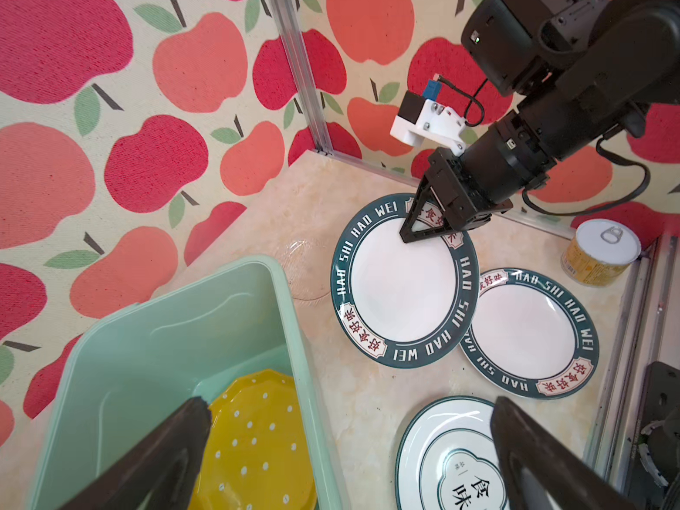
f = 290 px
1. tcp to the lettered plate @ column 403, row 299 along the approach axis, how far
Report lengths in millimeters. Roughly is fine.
212
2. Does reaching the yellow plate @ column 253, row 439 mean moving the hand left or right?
left
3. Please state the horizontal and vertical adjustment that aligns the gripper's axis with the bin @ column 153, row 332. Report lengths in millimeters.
246 to the left, then 176 down
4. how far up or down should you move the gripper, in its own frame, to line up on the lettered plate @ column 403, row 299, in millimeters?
118 down
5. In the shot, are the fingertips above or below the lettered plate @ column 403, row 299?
below
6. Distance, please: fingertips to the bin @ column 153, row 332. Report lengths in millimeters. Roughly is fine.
379
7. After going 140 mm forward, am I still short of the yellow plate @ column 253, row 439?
yes
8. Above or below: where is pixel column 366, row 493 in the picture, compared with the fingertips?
below
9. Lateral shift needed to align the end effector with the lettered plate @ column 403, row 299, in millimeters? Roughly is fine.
67 to the right
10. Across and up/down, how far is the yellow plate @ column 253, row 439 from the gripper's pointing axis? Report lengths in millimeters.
127 to the left, then 316 down
